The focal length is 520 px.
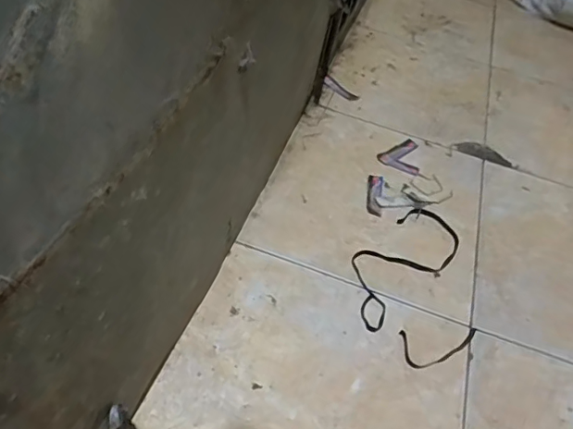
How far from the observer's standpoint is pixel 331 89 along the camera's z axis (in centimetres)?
107.6

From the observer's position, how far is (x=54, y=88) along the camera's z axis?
0.216 meters

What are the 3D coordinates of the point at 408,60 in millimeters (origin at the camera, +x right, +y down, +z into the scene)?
(293, -369, 1261)

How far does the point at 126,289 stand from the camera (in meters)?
0.385

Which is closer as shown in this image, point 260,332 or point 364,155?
point 260,332

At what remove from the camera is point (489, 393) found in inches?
25.88

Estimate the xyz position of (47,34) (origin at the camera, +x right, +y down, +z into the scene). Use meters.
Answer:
(-0.092, -0.070, 0.200)

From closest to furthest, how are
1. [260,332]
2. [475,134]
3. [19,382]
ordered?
[19,382] < [260,332] < [475,134]

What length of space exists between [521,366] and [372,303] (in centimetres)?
20.7

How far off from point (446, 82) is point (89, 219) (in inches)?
43.18

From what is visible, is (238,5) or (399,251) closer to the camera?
(238,5)

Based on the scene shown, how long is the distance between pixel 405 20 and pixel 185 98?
3.937 feet

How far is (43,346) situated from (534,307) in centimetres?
69.3

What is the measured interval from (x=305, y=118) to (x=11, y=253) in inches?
31.39

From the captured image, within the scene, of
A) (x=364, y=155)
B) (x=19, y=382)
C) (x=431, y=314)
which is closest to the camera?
(x=19, y=382)

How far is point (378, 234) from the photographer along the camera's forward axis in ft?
2.659

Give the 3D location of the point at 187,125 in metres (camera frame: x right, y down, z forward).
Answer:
(-0.074, -0.067, 0.389)

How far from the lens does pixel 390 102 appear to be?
1104 millimetres

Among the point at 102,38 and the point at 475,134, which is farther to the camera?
the point at 475,134

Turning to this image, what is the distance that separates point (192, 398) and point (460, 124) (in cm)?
81.9

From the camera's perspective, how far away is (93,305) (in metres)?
0.337

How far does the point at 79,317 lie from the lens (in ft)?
1.065

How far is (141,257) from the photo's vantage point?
15.36 inches
